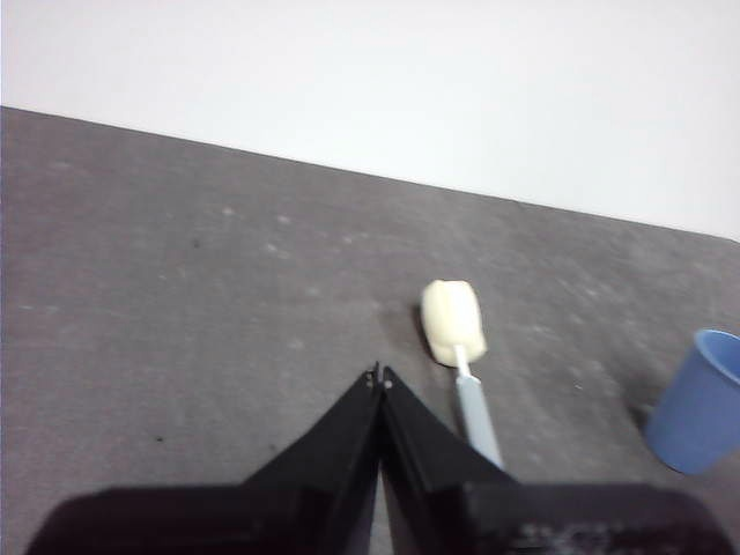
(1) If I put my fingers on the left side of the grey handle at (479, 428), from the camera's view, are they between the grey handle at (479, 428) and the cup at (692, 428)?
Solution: no
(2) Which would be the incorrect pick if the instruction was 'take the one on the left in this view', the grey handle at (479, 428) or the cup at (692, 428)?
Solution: the cup
